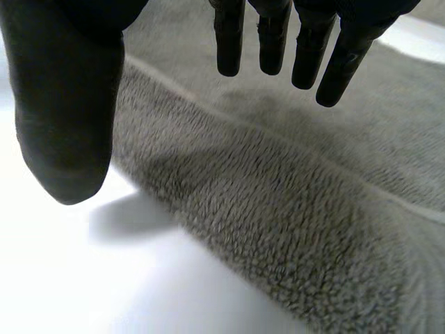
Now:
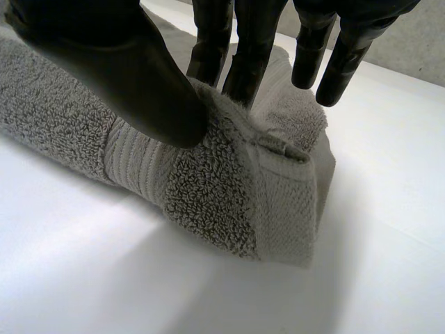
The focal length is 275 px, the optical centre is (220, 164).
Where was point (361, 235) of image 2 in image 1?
out of view
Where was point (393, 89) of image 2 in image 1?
out of view
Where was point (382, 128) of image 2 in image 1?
out of view
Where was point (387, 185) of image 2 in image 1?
out of view
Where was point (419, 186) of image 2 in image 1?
out of view
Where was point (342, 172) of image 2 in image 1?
out of view
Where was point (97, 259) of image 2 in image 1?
out of view
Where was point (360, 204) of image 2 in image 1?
out of view
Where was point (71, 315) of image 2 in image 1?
out of view
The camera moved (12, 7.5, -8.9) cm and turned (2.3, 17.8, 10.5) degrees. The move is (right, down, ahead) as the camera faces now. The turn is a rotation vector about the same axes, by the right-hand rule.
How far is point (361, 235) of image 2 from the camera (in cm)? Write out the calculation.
In image 1: out of view, so can't triangulate
Depth ≈ 28.4 cm
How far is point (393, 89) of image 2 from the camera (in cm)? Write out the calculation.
In image 1: out of view, so can't triangulate
Depth ≈ 52.7 cm
